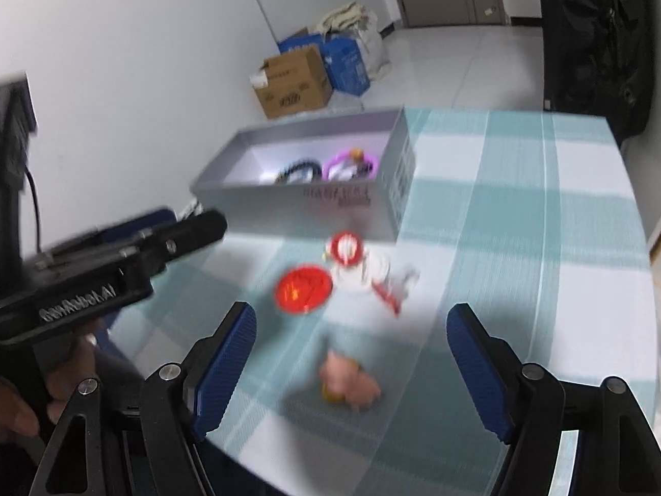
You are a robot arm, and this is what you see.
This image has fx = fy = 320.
Input: If both were identical tools, which would look larger to this wrist camera, the red badge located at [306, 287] or the pink pig charm?
A. the red badge
B. the pink pig charm
Output: B
Input: If pixel rows were numbered from the bottom of the photo upward, which of the red badge or the pink pig charm would sit on a lower-numbered row?
A. the red badge
B. the pink pig charm
Output: B
Input: In a nearest-first ordering of the pink pig charm and the red badge by distance from the camera, would placing the red badge second be correct or wrong?
A. wrong
B. correct
Output: B
